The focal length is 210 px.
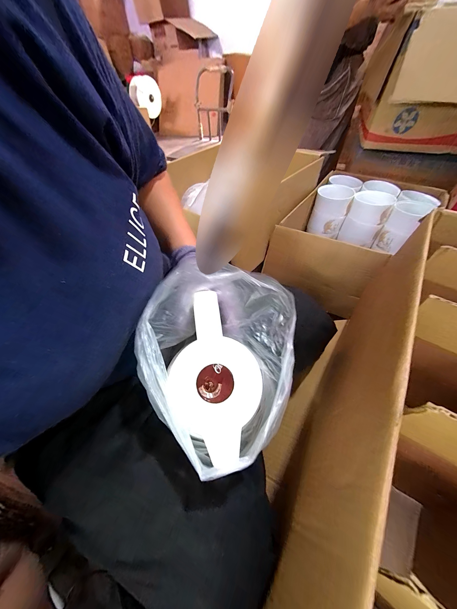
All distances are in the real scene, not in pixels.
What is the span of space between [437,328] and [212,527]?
0.307m

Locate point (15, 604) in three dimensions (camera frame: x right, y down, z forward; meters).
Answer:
(-0.241, 0.339, 0.239)

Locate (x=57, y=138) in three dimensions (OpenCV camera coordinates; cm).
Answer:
(-12.5, -12.1, 15.4)

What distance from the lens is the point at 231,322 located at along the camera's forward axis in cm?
25.0

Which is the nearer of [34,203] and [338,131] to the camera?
[34,203]

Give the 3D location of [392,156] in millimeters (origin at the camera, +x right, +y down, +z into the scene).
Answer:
(731, -658, 941)

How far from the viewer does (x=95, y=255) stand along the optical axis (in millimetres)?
177

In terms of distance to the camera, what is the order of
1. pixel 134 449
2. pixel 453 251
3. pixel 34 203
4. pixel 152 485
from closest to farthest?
pixel 34 203 → pixel 152 485 → pixel 134 449 → pixel 453 251

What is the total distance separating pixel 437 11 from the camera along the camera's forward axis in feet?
1.956

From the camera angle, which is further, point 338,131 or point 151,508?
point 338,131

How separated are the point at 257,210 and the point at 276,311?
23.33 inches

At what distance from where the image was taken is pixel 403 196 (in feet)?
2.753

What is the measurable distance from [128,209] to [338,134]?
1207 mm

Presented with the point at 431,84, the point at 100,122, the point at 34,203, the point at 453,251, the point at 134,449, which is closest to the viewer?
the point at 34,203

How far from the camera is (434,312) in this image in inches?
9.05

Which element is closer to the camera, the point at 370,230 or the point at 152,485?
the point at 152,485

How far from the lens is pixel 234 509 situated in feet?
0.669

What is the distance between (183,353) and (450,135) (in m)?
1.258

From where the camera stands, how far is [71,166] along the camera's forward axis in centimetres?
16.3

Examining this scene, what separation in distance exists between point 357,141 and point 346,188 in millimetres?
265

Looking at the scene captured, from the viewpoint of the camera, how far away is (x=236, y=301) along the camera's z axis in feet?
0.828

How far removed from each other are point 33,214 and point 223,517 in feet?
0.961

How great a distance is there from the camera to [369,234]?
0.859 meters
